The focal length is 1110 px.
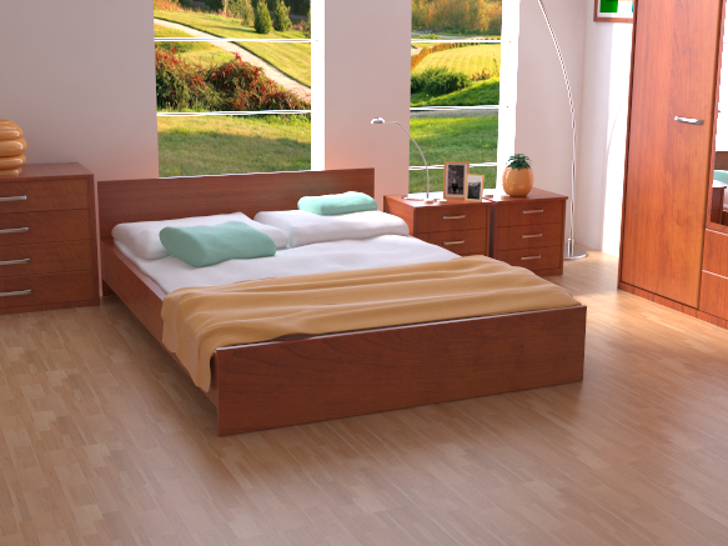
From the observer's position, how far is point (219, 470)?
3.39 metres

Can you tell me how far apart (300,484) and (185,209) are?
2475 mm

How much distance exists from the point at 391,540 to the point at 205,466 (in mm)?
740

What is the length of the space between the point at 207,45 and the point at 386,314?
4307mm

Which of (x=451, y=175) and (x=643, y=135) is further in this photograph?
(x=451, y=175)

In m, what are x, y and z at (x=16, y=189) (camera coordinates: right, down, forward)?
(-1.54, -0.37, 4.99)

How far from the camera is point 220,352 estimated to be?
3.58 m

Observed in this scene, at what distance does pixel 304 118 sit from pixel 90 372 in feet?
13.4

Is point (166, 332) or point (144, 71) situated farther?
point (144, 71)

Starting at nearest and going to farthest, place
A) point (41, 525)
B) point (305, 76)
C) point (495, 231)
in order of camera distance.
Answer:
1. point (41, 525)
2. point (495, 231)
3. point (305, 76)

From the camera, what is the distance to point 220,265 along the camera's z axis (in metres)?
4.64

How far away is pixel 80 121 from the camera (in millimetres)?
5430

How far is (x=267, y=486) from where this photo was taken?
3.27 meters

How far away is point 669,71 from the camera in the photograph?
510 centimetres

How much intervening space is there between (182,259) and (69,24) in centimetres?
142

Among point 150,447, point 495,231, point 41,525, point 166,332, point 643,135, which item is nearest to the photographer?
point 41,525

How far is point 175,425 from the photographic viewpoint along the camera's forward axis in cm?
375

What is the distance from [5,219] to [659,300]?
10.1 feet

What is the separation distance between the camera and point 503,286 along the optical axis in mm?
4305

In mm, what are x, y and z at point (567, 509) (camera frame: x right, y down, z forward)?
(576, 667, 3118)

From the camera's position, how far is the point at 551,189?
6601mm

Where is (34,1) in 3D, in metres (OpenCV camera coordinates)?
(-1.54, -1.27, 5.23)

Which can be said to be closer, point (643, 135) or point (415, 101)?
point (643, 135)
